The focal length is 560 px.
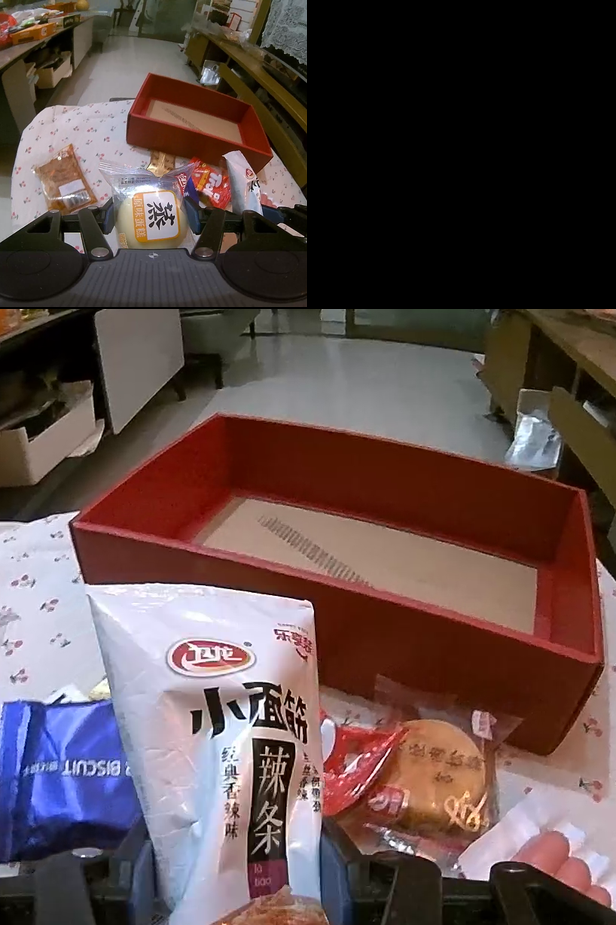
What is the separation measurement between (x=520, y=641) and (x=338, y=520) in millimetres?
226

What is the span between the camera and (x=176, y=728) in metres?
0.121

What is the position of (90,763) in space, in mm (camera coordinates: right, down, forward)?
(-93, 62, 222)

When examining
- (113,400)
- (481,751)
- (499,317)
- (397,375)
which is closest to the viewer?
(481,751)

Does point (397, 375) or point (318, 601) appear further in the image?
point (397, 375)

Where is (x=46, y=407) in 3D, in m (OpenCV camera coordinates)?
(-0.449, -0.393, 0.882)

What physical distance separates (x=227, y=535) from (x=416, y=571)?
0.140m

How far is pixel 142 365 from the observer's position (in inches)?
47.01

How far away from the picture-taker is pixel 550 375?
3.502 feet

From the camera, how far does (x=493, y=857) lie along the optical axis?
21.3 cm

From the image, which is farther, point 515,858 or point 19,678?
point 19,678

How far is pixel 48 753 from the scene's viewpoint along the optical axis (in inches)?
8.73

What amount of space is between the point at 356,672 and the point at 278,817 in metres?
0.170

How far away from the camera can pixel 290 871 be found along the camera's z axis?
116mm

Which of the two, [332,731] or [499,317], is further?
[499,317]

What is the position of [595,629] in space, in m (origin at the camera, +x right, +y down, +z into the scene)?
(0.139, 0.002, 0.246)

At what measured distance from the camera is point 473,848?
21.1cm

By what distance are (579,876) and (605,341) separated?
34.41 inches

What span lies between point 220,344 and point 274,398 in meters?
0.245

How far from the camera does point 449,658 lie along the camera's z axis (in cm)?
25.8

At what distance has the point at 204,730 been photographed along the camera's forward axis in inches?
4.78

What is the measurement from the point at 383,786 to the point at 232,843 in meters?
0.133

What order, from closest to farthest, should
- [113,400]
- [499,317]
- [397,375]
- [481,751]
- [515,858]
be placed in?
[515,858], [481,751], [113,400], [499,317], [397,375]
